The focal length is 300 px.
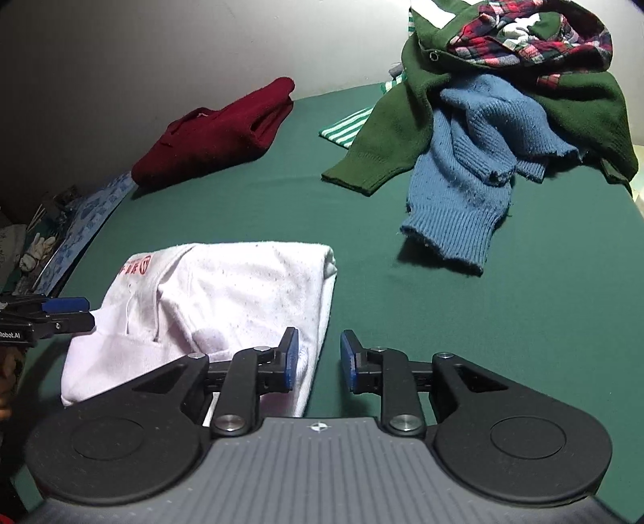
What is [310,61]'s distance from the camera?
1.535 feet

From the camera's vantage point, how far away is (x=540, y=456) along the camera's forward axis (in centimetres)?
3.4

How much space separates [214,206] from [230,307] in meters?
0.211

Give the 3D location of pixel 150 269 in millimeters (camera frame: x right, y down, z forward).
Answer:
(-134, 6, 212)

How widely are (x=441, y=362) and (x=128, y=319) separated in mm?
231

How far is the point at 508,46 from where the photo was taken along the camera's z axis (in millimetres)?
203

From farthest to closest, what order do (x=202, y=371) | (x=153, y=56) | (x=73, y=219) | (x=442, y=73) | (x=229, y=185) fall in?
(x=73, y=219)
(x=153, y=56)
(x=229, y=185)
(x=442, y=73)
(x=202, y=371)

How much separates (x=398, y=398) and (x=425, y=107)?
27.8 cm

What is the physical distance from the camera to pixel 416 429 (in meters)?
0.052

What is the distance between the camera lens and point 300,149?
14.80 inches

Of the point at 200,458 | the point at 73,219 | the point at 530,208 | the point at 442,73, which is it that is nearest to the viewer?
the point at 200,458

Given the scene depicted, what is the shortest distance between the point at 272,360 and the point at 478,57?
1.095ft

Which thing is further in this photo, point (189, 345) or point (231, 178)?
point (231, 178)

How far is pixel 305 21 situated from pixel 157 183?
387mm

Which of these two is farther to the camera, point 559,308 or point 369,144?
point 369,144

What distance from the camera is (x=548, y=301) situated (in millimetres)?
155

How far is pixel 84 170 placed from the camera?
76.6 cm

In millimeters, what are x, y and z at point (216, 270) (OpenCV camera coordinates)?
(-68, 5, 190)

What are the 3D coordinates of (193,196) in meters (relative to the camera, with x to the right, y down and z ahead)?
(-0.180, -0.093, 0.395)

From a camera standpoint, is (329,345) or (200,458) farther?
(329,345)

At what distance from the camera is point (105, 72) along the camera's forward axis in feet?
1.615

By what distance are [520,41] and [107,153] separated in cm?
100.0

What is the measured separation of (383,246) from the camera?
23.0cm
